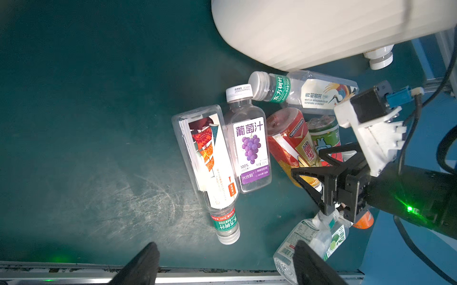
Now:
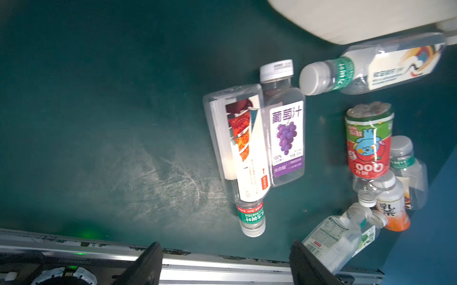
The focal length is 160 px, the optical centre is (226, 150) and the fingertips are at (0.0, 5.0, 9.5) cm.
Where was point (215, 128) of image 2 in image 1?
[185, 144]
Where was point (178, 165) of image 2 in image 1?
[152, 180]
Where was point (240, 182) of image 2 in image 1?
[209, 190]
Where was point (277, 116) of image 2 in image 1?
[241, 130]
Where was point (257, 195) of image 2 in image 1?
[226, 201]
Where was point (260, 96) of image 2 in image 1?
[219, 114]
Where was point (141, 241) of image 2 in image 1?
[116, 261]
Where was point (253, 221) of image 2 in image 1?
[227, 228]
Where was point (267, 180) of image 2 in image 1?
[234, 187]
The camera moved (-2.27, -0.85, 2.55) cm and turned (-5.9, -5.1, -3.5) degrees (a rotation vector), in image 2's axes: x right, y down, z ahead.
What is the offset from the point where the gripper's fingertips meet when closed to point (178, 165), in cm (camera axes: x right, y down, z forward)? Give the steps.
In image 1: (152, 180)
Lens distortion: small
With the camera's turn undone = (152, 180) rotated by (5.9, 5.1, 3.5) degrees = (168, 159)
Parallax in x = 168 - 178 = -10 px
Pixels from centre = 168 - 226 = -58 px
Depth = (focal length * move right - pixels from centre * move ahead) / parallax = (160 * (-2.27) - (-58) * 2.55) / (-10) = (-363.2 - (-147.9)) / (-10) = -215.3 / (-10) = 21.5 cm
Right of the camera = (x - centre x) * depth / focal length = (178 - 226) * 21.5 / 160 = -6.5 cm
Down from the camera = (y - centre y) * depth / focal length = (165 - 150) * 21.5 / 160 = 2.0 cm
Offset = (right, down, depth) - fingertips = (-6.5, 2.0, 21.5) - (0.0, 5.0, 9.5) = (-6.5, -3.0, 12.0) cm
Between the fingers? no
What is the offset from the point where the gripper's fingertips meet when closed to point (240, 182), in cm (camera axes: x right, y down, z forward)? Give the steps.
In image 1: (209, 190)
Lens distortion: small
With the camera's turn undone = (209, 190) rotated by (5.9, 5.1, 3.5) degrees = (222, 172)
Parallax in x = 222 - 240 = -18 px
Pixels from centre = 222 - 226 = -4 px
Depth = (focal length * move right - pixels from centre * move ahead) / parallax = (160 * (-2.27) - (-4) * 2.55) / (-18) = (-363.2 - (-10.2)) / (-18) = -353 / (-18) = 19.6 cm
Right of the camera ≈ 1.8 cm
Down from the camera ≈ 3.7 cm
Offset = (right, down, depth) - fingertips = (1.8, 3.7, 19.6) - (0.0, 5.0, 9.5) = (1.8, -1.3, 10.1) cm
Between the fingers? no
